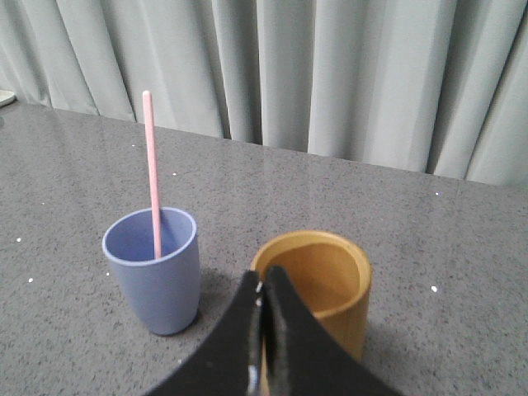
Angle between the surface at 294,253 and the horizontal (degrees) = 81
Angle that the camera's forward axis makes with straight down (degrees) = 56
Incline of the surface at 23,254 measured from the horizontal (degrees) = 0
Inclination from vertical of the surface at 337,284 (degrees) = 2
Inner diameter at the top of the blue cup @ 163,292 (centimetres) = 7.3
